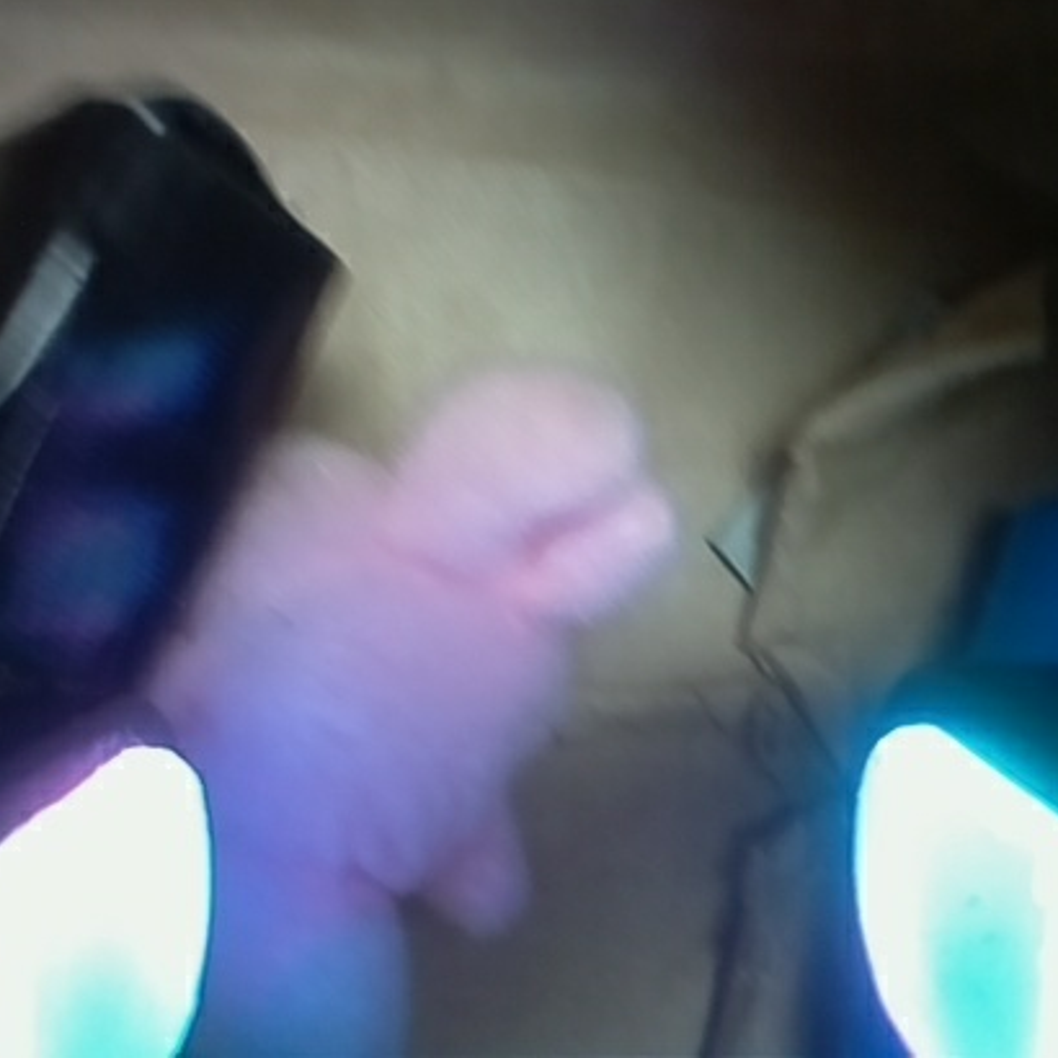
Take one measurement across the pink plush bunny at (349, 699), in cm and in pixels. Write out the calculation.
Actual size ~ 3.5 cm
Edges: (183, 631), (517, 768)
Size in pixels = sqrt((517 - 183)**2 + (768 - 631)**2) = 361 px
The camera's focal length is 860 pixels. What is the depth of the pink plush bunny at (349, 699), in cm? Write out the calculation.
Distance from the camera = focal length * actual size / size in pixels = 860 * 3.5 / 361 = 8.3 cm
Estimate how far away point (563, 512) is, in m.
0.078
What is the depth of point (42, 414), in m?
0.061
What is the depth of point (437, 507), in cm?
7.7
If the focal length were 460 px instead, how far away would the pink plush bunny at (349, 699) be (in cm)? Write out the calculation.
Distance from the camera = focal length * actual size / size in pixels = 460 * 3.5 / 361 = 4.5 cm
